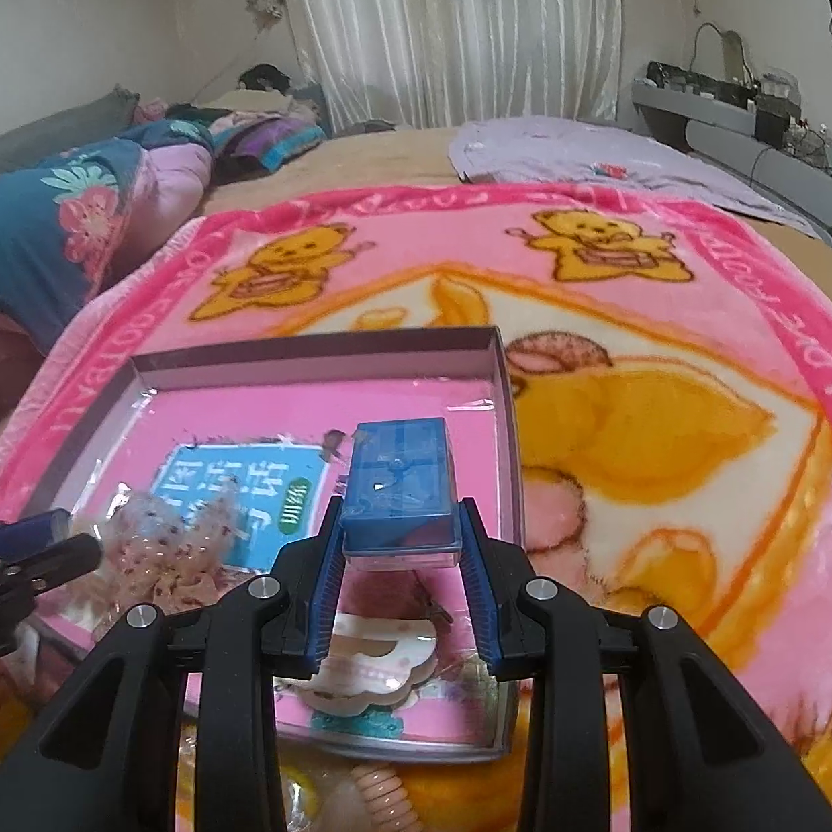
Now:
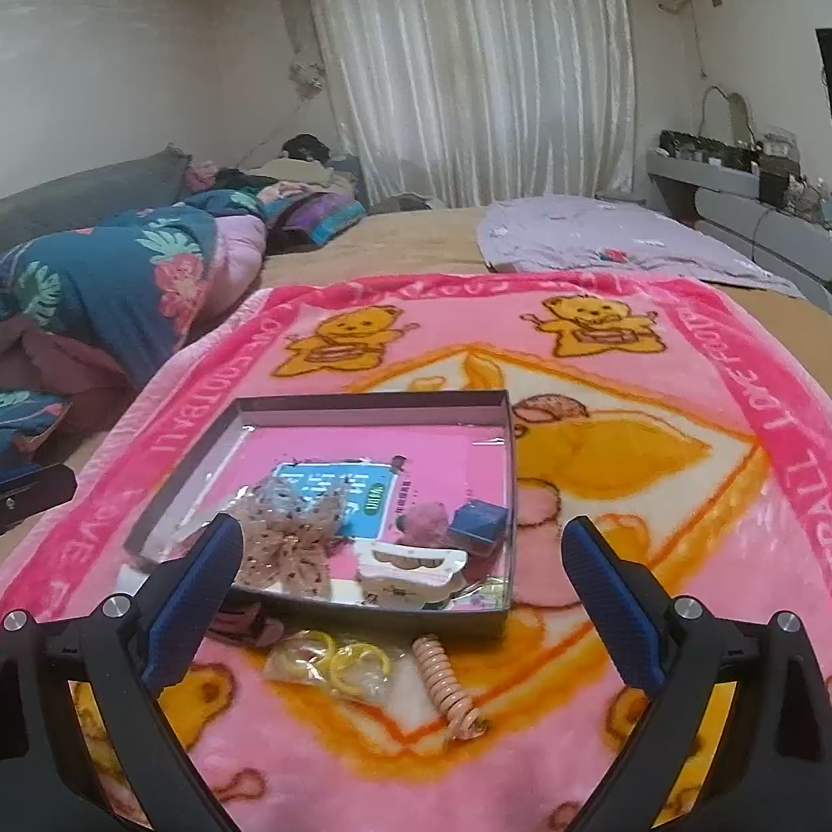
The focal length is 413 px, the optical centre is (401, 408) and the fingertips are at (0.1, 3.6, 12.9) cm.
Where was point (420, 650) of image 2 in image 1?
[362, 784]
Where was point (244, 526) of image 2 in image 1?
[111, 555]
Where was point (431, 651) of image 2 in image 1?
[387, 798]
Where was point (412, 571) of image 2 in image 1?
[348, 663]
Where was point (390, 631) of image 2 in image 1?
[317, 747]
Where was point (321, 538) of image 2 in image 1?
[210, 567]
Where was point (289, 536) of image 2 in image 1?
[165, 575]
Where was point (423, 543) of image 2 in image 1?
[366, 608]
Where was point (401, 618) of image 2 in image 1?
[333, 748]
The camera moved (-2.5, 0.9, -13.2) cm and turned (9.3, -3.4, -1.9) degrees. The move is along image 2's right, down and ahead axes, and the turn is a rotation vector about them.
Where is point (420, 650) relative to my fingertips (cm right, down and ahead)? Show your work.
Match in image 1: (362, 784)
Lens distortion: too large to triangulate
Estimated depth ~ 21.5 cm
Right of the camera ~ 1.1 cm
Down from the camera ~ 14.4 cm
Offset = (right, down, depth) - fingertips = (1.1, 14.4, 21.5) - (0.1, 3.6, 12.9) = (1.0, 10.8, 8.6) cm
Between the fingers? no
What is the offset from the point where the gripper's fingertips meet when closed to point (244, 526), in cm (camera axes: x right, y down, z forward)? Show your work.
Match in image 1: (111, 555)
Lens distortion: too large to triangulate
Estimated depth ~ 29.6 cm
Right of the camera ~ -12.3 cm
Down from the camera ~ 9.2 cm
Offset = (right, down, depth) - fingertips = (-12.3, 9.2, 29.6) - (0.1, 3.6, 12.9) = (-12.4, 5.6, 16.7) cm
Between the fingers? no
